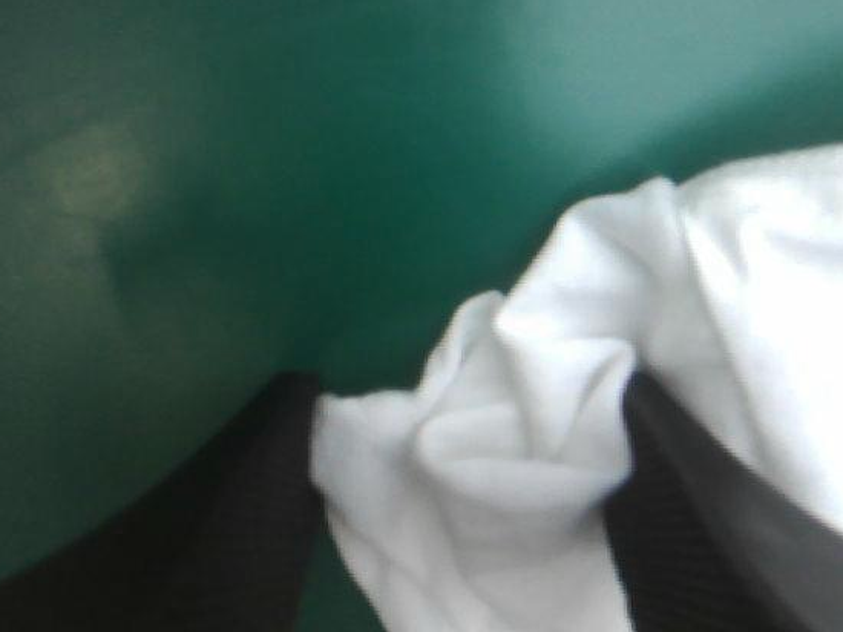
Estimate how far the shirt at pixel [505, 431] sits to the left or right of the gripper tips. 5 millimeters to the right
